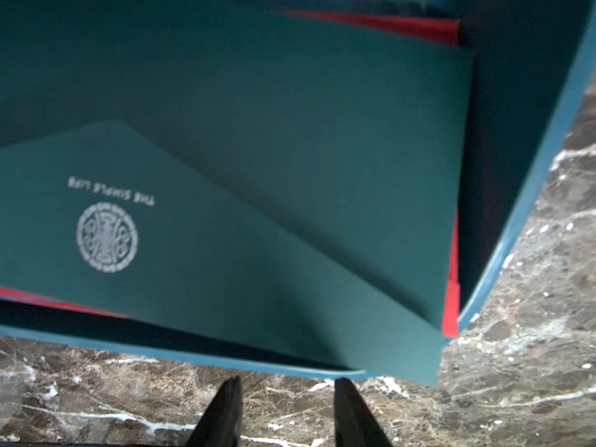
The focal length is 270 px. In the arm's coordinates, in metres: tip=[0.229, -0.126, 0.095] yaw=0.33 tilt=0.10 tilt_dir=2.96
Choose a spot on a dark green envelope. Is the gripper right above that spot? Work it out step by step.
Dark green envelope: pixel (279, 130)
Spot straight below the gripper: (293, 263)
Gap right in the picture ≈ -0.003 m
Gap up in the picture ≈ 0.078 m
Picture right, in the arm's axes = (cos(yaw), sin(yaw)) = (cos(0.33), sin(0.33)) = (0.946, 0.324)
Picture up, in the arm's axes = (-sin(yaw), cos(yaw)) = (-0.324, 0.946)
Move = gap right × picture right + gap up × picture up = -0.003 × (0.946, 0.324) + 0.078 × (-0.324, 0.946) = (-0.028, 0.073) m
New position = tip + move = (0.229, -0.126) + (-0.028, 0.073) = (0.201, -0.053) m
Distance to move = √((-0.028)² + 0.073²) = 0.078 m
Lined up (within 0.02 m)? 0.078 ≥ 0.02, so no
